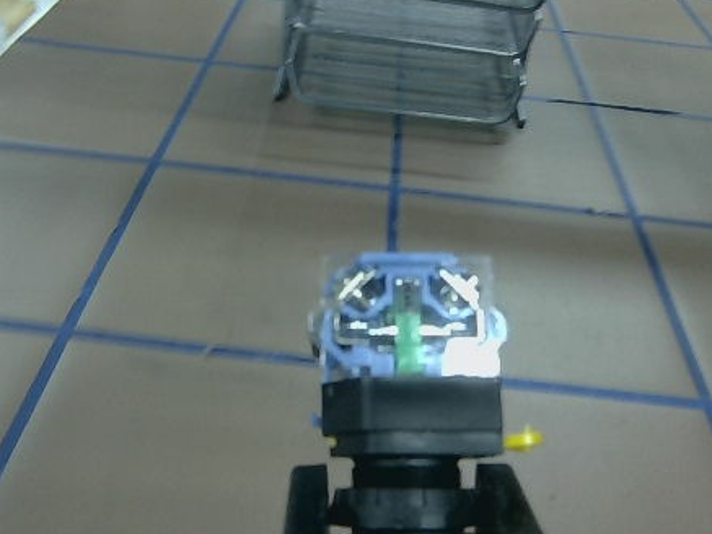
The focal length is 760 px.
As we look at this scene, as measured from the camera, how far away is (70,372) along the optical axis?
0.532m

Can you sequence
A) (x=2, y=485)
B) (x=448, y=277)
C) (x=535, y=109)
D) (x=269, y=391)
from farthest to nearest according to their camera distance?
(x=535, y=109) → (x=269, y=391) → (x=2, y=485) → (x=448, y=277)

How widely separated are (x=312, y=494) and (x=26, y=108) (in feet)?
2.528

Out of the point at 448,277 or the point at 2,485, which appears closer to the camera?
the point at 448,277

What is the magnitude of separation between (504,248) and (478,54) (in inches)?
8.96

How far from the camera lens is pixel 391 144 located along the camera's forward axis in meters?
0.820

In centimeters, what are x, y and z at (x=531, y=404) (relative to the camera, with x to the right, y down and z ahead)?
(12.7, 9.9, 55.2)

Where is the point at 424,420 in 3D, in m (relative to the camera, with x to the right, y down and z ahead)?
(0.013, 0.029, 0.142)

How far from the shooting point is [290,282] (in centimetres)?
62.7

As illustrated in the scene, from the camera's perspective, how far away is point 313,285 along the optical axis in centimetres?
62.7

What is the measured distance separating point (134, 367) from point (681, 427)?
394 mm

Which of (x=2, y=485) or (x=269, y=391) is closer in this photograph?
(x=2, y=485)

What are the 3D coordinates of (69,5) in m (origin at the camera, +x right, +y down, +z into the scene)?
(-0.395, -0.361, 1.023)

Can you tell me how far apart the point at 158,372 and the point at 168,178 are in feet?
0.823

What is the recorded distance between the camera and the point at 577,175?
31.79 inches

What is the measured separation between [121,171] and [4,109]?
7.01 inches

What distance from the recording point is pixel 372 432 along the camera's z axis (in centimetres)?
14.1

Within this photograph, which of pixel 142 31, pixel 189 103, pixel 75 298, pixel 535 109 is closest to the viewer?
pixel 75 298

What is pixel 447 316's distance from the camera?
0.151m

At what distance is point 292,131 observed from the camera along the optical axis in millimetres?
820

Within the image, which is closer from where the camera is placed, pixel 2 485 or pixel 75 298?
pixel 2 485

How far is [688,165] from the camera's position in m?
0.851

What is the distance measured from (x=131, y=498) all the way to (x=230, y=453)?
6.7cm
